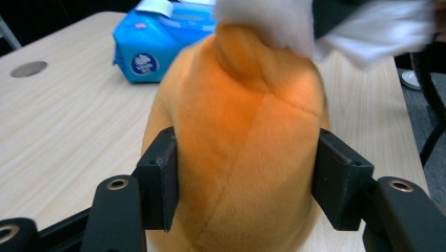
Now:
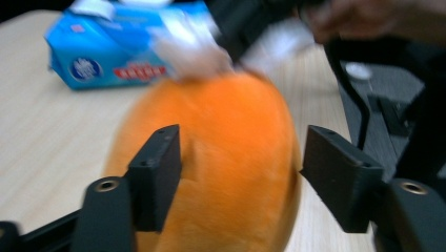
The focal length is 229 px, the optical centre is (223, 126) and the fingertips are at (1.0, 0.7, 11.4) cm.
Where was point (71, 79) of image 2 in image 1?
[131, 73]
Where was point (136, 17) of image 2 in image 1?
[193, 15]
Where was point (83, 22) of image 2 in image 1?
[145, 20]
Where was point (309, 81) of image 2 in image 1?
[369, 90]
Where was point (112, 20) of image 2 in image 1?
[170, 17]
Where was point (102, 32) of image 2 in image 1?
[162, 29]
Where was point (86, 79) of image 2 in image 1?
[144, 74]
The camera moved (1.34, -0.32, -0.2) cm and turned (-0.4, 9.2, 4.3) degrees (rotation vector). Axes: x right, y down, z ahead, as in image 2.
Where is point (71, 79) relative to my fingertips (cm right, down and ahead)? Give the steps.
Same point in image 1: (131, 73)
Lens distortion: small
With the camera's turn undone = (131, 73) rotated by (0.4, -9.2, -4.3) degrees = (80, 76)
Disparity in x = 80 − 71 = 9 px, too small to triangulate
Depth by eye ≈ 27.2 cm
Right of the camera ≈ -18.3 cm
Down from the camera ≈ -5.6 cm
Offset = (right, down, depth) − fingertips = (-18.3, -5.6, 27.2) − (1.0, 0.7, 11.4) = (-19.3, -6.3, 15.8) cm
Between the fingers? no
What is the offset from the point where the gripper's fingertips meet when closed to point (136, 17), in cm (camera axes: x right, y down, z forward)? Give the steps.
Same point in image 1: (193, 15)
Lens distortion: small
With the camera's turn undone = (193, 15) rotated by (0.4, -9.2, -4.3) degrees = (146, 13)
Disparity in x = 146 − 136 = 10 px
Pixels from centre = 146 − 223 = -77 px
Depth = (focal length × move right − pixels from centre × move ahead) ÷ disparity = (229 × 1.34 − (-77) × (-0.2)) ÷ 10 = (306.86 − 15.4) ÷ 10 = 291.46 ÷ 10 = 29.1 cm
Right of the camera = (x − centre x) × depth ÷ focal length = (136 − 223) × 29.1 ÷ 229 = -11.1 cm
Down from the camera = (y − centre y) × depth ÷ focal length = (17 − 126) × 29.1 ÷ 229 = -13.9 cm
Offset = (right, down, depth) − fingertips = (-11.1, -13.9, 29.1) − (1.0, 0.7, 11.4) = (-12.1, -14.6, 17.7) cm
Between the fingers? no
